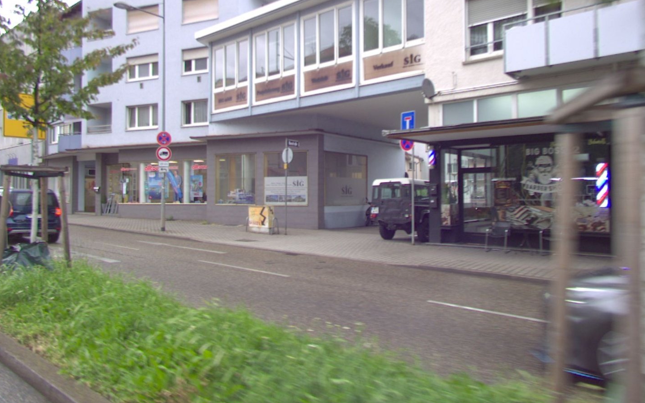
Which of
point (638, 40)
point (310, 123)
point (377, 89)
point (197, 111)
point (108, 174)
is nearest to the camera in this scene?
point (638, 40)

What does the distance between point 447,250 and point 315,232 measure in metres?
7.43

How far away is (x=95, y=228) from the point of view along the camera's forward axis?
21.9m

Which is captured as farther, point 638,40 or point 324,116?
point 324,116

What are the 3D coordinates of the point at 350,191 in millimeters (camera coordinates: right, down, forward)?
(1339, -485, 21557)

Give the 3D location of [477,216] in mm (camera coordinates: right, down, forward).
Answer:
(5415, 503, 15855)

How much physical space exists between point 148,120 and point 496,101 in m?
20.2

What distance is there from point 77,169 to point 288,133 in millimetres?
18665

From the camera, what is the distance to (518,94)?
478 inches

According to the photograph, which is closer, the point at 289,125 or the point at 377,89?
the point at 377,89

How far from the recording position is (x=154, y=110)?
84.0ft

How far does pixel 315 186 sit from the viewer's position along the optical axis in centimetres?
1959

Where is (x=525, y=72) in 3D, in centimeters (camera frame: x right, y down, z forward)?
(526, -325, 1155)

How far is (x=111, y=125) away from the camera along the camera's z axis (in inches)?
1107

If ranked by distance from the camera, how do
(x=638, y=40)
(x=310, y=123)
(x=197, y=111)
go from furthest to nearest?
(x=197, y=111) > (x=310, y=123) > (x=638, y=40)

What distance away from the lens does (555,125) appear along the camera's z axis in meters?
10.4

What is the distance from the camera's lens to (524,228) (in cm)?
1210

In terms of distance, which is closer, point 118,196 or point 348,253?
point 348,253

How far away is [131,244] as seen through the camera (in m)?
15.0

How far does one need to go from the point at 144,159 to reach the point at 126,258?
1534cm

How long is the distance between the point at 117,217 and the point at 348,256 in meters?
18.8

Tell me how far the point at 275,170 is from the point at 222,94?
453 cm

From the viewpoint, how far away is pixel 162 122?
2485 centimetres
